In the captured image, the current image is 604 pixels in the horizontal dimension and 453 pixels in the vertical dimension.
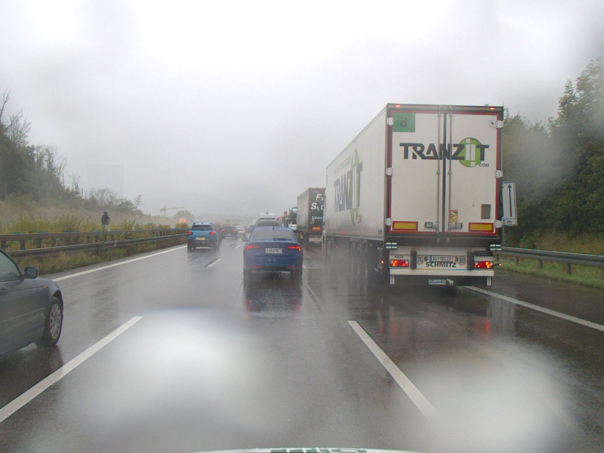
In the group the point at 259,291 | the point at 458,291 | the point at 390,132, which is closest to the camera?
the point at 390,132

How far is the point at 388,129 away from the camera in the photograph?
13262 mm

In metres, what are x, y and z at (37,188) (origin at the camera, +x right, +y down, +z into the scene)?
(-12.88, -1.77, 29.32)

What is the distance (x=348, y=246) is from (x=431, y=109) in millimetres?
3373

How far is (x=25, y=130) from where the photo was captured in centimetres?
2872

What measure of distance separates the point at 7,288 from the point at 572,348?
27.0m

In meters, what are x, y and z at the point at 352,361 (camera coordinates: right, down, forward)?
(1.07, 2.77, 13.17)

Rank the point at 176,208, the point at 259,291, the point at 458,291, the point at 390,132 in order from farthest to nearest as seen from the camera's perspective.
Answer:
1. the point at 176,208
2. the point at 458,291
3. the point at 259,291
4. the point at 390,132

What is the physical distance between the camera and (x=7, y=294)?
238 inches

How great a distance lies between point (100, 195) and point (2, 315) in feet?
84.3

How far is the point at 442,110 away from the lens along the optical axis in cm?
1318

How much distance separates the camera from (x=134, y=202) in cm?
3080

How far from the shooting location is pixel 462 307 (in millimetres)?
29434

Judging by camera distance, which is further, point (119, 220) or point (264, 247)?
point (119, 220)

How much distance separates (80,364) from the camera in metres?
6.63

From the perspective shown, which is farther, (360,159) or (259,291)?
(259,291)

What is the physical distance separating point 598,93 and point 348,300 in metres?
19.1

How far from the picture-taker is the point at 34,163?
29216mm

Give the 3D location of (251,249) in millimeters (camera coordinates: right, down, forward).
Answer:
(-1411, 620, 17062)

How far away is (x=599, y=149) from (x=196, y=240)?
21.6 m

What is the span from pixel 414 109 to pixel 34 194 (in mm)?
22222

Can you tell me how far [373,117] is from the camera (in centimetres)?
1328

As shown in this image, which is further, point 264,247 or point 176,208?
point 176,208
